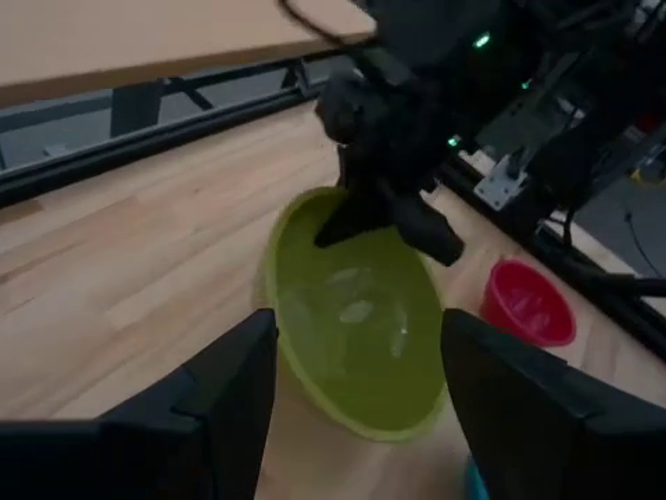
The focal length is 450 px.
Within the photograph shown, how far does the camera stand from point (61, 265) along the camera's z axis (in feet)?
1.221

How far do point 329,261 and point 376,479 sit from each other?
0.187 m

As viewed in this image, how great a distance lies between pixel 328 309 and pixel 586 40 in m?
0.272

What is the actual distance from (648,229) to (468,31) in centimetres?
355.9

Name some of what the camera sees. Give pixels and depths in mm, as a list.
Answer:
- held side raised [354,313]: 413 mm

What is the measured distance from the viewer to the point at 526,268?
1.852 feet

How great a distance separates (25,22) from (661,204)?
163.28 inches

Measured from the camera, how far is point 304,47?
764 mm

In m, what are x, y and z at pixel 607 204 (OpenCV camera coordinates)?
(1.877, -0.308, 3.092)

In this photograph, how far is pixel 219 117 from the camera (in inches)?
22.46

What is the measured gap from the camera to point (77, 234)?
15.61 inches

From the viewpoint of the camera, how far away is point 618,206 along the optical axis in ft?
10.327

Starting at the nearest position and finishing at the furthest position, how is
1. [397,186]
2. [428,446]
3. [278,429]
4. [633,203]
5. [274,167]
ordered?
1. [397,186]
2. [278,429]
3. [428,446]
4. [274,167]
5. [633,203]

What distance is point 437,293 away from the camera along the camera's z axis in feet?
1.350

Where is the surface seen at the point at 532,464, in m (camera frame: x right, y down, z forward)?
(0.031, 0.034, 0.070)

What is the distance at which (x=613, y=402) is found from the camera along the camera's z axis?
64mm

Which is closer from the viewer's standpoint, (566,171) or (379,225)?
(379,225)

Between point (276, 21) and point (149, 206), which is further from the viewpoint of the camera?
point (276, 21)
